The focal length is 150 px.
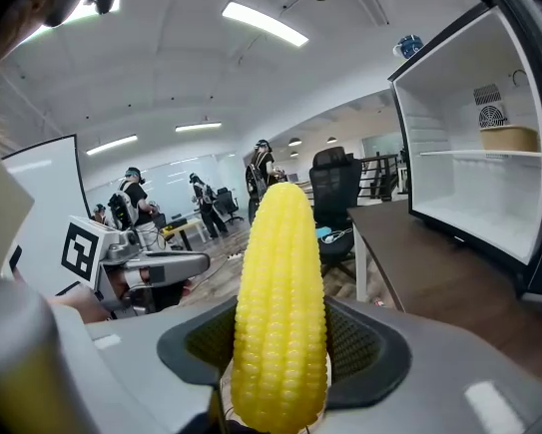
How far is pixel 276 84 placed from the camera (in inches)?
119.73

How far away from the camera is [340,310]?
0.071 m

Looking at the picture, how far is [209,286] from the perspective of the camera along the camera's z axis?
1760mm

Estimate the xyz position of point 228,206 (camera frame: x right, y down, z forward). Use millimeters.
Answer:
(-1284, -327, 4437)

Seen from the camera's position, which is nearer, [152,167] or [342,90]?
[342,90]

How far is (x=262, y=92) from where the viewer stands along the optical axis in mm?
3435

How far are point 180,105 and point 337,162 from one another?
13.869 feet

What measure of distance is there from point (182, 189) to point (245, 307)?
4.980m

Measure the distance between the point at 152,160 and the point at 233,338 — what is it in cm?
501.2

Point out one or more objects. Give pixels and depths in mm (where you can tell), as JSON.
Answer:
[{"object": "yellowish container", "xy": [509, 139]}, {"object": "yellow corn", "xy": [277, 292], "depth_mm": 79}, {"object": "white fridge", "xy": [427, 153]}, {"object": "brown tabletop", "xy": [431, 272]}]

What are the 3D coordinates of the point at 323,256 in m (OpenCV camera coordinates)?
(0.376, 0.288, 1.018)

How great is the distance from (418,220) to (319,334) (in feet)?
1.877

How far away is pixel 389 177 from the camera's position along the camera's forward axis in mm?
2356

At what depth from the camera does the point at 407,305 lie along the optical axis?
6.62 inches

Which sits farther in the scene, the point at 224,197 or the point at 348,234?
the point at 224,197

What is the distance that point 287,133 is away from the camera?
12.329 ft

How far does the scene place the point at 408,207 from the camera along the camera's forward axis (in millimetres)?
405

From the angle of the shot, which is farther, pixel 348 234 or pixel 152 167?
pixel 152 167
